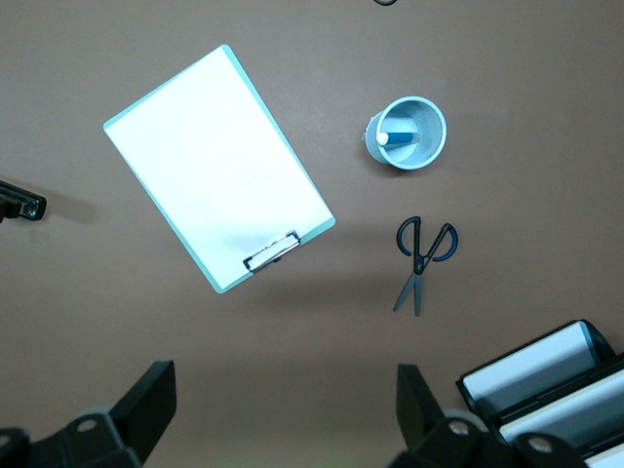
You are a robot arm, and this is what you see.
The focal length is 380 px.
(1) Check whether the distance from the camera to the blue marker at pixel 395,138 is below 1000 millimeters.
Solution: Yep
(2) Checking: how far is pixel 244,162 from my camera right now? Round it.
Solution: Estimated at 57 centimeters.
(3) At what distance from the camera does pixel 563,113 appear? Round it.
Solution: Depth: 57 centimeters.
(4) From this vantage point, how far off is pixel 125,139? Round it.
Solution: Estimated at 56 centimeters.
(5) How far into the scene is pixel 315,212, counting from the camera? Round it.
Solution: Close to 59 centimeters.
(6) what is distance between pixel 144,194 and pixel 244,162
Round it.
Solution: Close to 16 centimeters.
